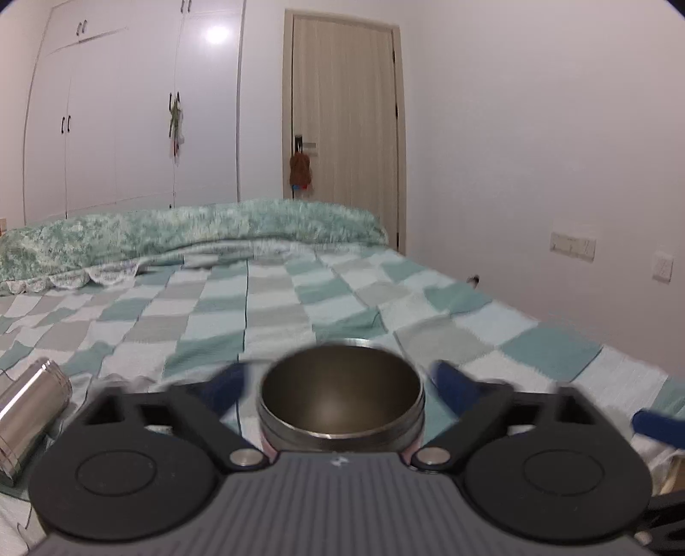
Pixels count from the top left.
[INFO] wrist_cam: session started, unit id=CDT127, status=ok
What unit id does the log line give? CDT127
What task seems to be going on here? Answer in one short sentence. The gripper seems to be reaching for or holding a metal-rimmed cup above a bed.
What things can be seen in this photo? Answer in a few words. Bed, metal cups, quilt, wardrobe, door, wall switches, gripper
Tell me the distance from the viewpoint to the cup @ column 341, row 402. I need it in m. 0.16
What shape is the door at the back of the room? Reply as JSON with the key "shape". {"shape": "rectangular"}
